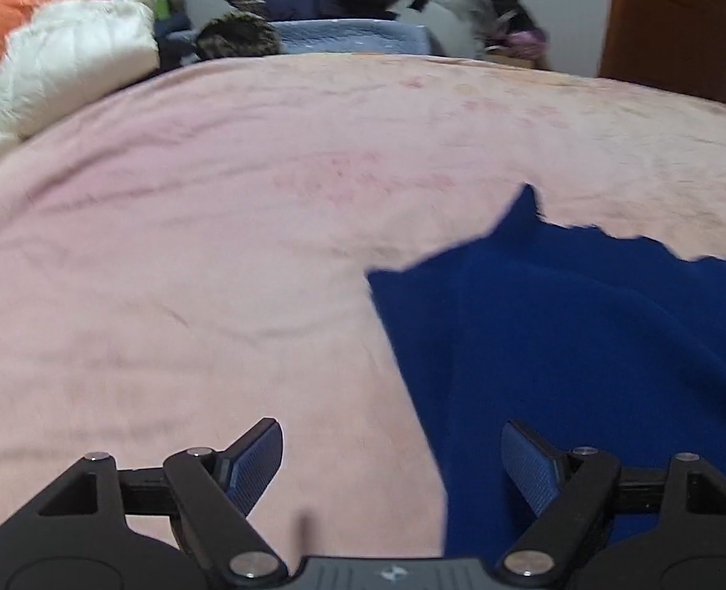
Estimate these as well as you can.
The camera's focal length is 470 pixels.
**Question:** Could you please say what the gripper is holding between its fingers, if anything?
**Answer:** The gripper's fingers are open and not holding anything between them.

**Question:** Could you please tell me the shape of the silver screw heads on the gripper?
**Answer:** The silver screw heads on the gripper are round.

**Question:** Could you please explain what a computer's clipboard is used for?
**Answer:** A clipboard temporarily stores copied or cut data so that it can be pasted elsewhere.

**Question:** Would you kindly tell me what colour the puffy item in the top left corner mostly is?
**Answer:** The puffy item in the top left corner is mostly white.

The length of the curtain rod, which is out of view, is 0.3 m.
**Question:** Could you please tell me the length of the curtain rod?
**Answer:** It is 0.3 m.

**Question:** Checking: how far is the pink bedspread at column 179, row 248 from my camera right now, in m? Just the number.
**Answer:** 0.302

